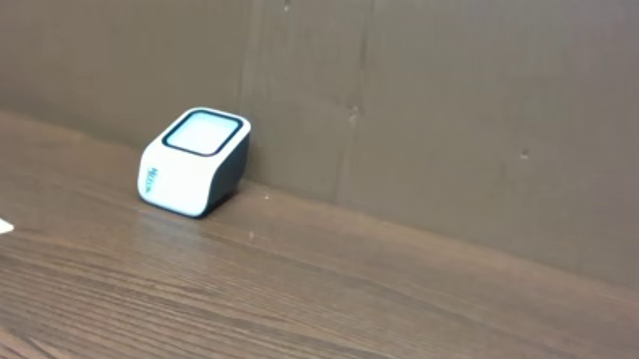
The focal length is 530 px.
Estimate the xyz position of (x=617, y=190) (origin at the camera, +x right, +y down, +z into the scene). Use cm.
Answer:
(30.5, 1.1, 56.2)

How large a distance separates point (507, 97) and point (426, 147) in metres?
0.100

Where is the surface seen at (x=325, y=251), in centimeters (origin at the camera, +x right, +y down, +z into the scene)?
(0.6, 7.6, 55.1)

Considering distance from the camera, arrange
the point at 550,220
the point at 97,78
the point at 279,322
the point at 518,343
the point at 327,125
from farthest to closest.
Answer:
the point at 97,78 > the point at 327,125 > the point at 550,220 > the point at 518,343 > the point at 279,322

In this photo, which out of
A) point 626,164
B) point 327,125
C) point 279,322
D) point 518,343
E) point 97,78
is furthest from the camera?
point 97,78

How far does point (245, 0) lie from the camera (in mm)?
636

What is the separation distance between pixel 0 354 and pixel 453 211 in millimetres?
480

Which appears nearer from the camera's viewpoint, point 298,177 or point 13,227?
point 13,227

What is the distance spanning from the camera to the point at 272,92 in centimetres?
65.8

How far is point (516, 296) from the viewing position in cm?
53.4

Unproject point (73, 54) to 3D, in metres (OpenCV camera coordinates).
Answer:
(-0.363, -0.185, 0.754)

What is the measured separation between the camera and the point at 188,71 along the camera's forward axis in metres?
0.692

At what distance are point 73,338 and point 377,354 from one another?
22.9 cm

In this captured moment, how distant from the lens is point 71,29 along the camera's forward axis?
0.743m

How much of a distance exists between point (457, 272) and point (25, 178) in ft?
1.637

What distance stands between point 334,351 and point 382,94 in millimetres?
319

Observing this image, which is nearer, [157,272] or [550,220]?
[157,272]

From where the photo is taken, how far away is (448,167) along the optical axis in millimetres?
613

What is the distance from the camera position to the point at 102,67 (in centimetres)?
74.0

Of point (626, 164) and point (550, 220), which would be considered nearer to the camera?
point (626, 164)

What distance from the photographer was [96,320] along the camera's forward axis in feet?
1.257

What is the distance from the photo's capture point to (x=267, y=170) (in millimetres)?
692

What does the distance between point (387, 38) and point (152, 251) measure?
34.0 centimetres
